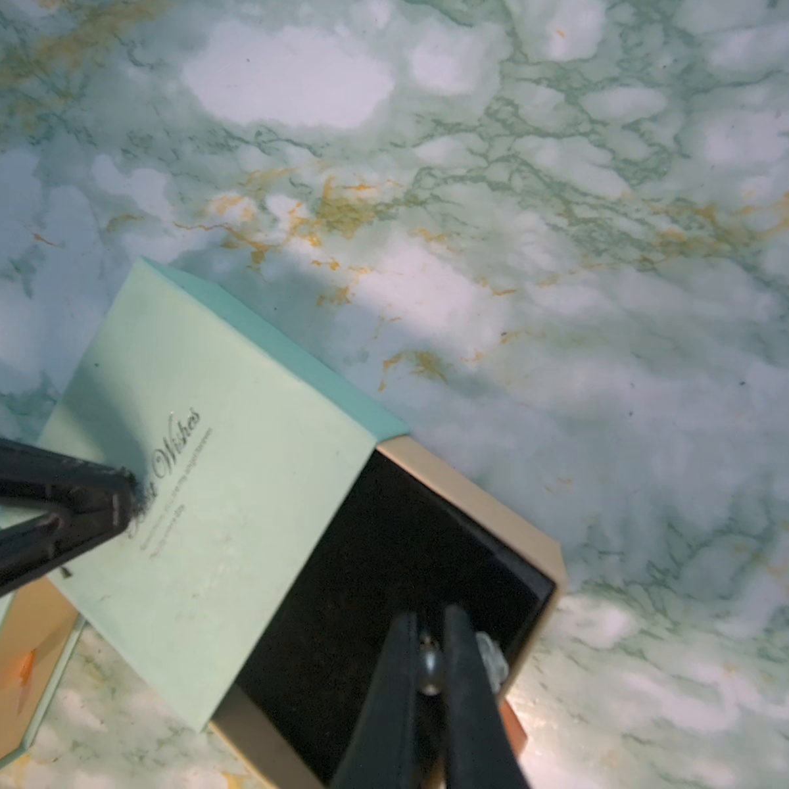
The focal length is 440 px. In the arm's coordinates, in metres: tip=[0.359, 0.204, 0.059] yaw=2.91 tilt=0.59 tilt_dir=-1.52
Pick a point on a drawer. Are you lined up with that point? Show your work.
Drawer: pixel (372, 581)
Spot straight below the gripper: (441, 572)
Error right in the picture ≈ -0.014 m
Error up in the picture ≈ 0.006 m, after correcting for the viewing angle (in raw pixels, the point is below the landing spot)
Picture right, in the arm's axes = (cos(yaw), sin(yaw)) = (cos(2.91), sin(2.91)) = (-0.973, 0.230)
Picture up, in the arm's axes = (-sin(yaw), cos(yaw)) = (-0.230, -0.973)
Move = error right * picture right + error up * picture up = -0.014 * (-0.973, 0.230) + 0.006 * (-0.230, -0.973) = (0.012, -0.009) m
New position = tip + move = (0.359, 0.204) + (0.012, -0.009) = (0.371, 0.195) m
Length of the move = sqrt(0.012^2 + (-0.009)^2) = 0.015 m
Lined up (within 0.02 m)? 0.015 < 0.02, so yes
